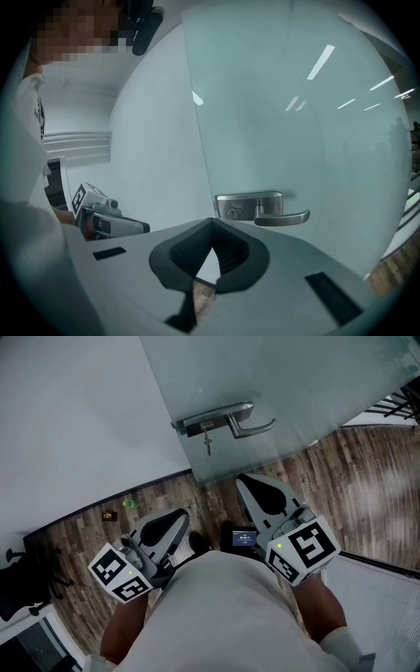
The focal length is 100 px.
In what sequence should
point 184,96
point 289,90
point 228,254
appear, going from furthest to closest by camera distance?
point 184,96, point 289,90, point 228,254

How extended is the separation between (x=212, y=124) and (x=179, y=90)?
21.1 cm

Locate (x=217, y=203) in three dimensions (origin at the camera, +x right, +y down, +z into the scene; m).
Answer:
(0.018, 0.100, 0.272)

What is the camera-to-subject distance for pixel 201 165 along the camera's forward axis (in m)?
0.287

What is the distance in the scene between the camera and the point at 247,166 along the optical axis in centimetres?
23.3

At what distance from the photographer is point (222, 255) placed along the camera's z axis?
79mm

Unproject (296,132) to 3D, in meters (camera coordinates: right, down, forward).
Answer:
(0.199, -0.084, 0.182)

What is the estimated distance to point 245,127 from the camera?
0.227 metres

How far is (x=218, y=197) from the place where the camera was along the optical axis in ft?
0.836

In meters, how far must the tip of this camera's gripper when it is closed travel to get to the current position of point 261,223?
0.133

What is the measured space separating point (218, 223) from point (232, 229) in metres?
0.020

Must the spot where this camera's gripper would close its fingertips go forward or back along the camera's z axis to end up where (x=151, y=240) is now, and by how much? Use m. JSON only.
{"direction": "back", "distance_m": 0.058}

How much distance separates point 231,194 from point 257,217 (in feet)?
0.309

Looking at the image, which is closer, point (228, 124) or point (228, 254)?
point (228, 254)

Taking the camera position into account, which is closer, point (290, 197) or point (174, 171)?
point (290, 197)

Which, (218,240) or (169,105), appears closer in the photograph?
(218,240)

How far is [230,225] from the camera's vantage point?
85 mm

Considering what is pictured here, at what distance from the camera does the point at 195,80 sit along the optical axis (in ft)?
0.894

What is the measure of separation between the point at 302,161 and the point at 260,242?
0.761 ft

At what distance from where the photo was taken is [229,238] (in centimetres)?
7.4

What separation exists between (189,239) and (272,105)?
0.971 feet

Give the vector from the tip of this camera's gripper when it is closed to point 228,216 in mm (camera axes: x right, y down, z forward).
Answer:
(52, 77, 138)

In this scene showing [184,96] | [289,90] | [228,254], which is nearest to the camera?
[228,254]

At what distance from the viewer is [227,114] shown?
0.242 metres

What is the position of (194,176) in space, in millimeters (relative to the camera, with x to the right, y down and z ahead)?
(-51, 27, 300)

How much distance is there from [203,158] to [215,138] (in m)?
0.067

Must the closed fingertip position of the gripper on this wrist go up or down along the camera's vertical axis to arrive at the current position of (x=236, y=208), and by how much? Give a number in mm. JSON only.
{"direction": "down", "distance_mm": 50}
